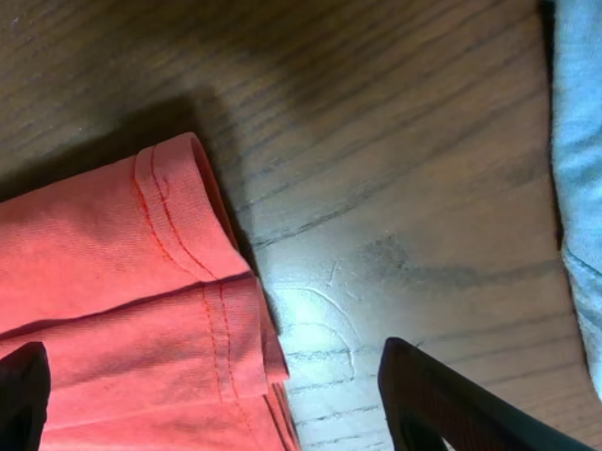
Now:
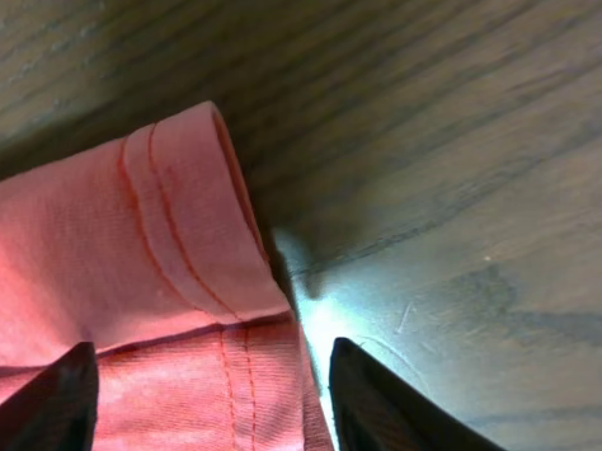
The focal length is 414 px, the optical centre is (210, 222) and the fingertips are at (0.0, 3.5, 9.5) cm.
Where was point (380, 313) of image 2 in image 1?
[316, 271]
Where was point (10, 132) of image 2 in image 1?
[46, 150]
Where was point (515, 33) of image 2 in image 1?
[393, 81]
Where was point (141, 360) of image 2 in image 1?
[147, 309]
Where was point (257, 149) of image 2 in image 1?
[224, 159]
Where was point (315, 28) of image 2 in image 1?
[261, 77]
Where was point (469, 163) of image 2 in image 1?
[370, 166]
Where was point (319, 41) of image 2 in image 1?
[264, 85]
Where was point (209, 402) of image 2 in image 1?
[197, 337]
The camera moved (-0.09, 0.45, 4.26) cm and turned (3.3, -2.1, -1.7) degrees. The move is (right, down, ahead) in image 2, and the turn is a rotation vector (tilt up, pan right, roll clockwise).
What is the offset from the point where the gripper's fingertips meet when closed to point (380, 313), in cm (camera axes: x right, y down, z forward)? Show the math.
Same point in image 1: (316, 271)
Lens distortion: small
Corrected for the turn = (316, 271) rotated by (-3.3, 2.1, 1.7) degrees = (331, 299)
Disparity in x = 331 − 380 = -49 px
Pixels from centre = 331 − 210 = 121 px
Depth = (focal length × move right − pixels from centre × move ahead) ÷ disparity = (414 × (-0.09) − 121 × 4.26) ÷ (-49) = (-37.26 − 515.46) ÷ (-49) = -552.72 ÷ (-49) = 11.3 cm
Right of the camera = (x − centre x) × depth ÷ focal length = (380 − 210) × 11.3 ÷ 414 = 4.6 cm
Down from the camera = (y − centre y) × depth ÷ focal length = (313 − 222) × 11.3 ÷ 414 = 2.5 cm
Offset = (right, down, depth) − fingertips = (4.6, 2.5, 11.3) − (0.0, 3.5, 9.5) = (4.6, -1.0, 1.8) cm
Between the fingers? no
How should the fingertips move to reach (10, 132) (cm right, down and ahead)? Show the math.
Same point in image 1: (46, 150)
Lens distortion: small
Corrected for the turn = (46, 150) rotated by (-3.3, 2.1, 1.7) degrees = (66, 171)
Disparity in x = 66 − 10 = 56 px
Pixels from centre = 66 − 210 = -144 px
Depth = (focal length × move right − pixels from centre × move ahead) ÷ disparity = (414 × (-0.09) − (-144) × 4.26) ÷ 56 = (-37.26 − (-613.44)) ÷ 56 = 576.18 ÷ 56 = 10.3 cm
Right of the camera = (x − centre x) × depth ÷ focal length = (10 − 210) × 10.3 ÷ 414 = -5.0 cm
Down from the camera = (y − centre y) × depth ÷ focal length = (132 − 222) × 10.3 ÷ 414 = -2.2 cm
Offset = (right, down, depth) − fingertips = (-5.0, -2.2, 10.3) − (0.0, 3.5, 9.5) = (-5.0, -5.7, 0.8) cm
Between the fingers? no
